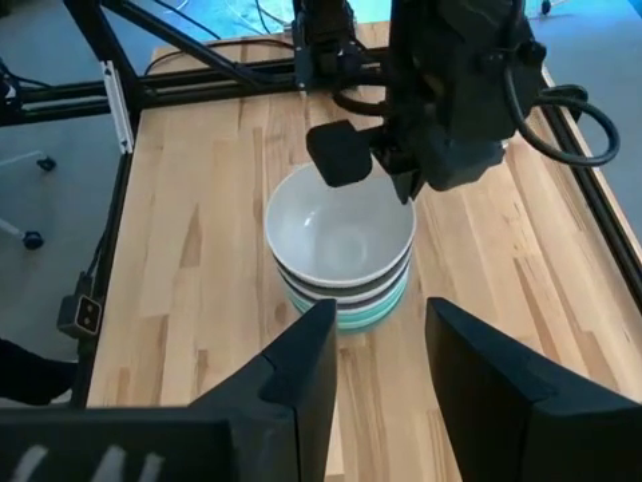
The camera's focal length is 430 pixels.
(1) Am I right that the top white bowl @ (337,240) is closer to the camera than the point at (335,326), or not? (Y/N)
Solution: N
(2) i need the depth for the point at (58,159)
Solution: Roughly 1988 mm
(3) So how far is the point at (432,260) from the top white bowl @ (337,240)?
Solution: Roughly 185 mm
(4) Can you tell how far the point at (364,453) is from the camera?
Solution: Roughly 507 mm
(5) Would you say the point at (43,224) lies more than 700 mm from where the camera is? (Y/N)
Solution: Y
(6) The point at (298,50) vs the point at (432,260): is the first one farther from the camera? (Y/N)
Solution: Y
(7) Camera-to-point at (74,275) range?
Solution: Roughly 1671 mm
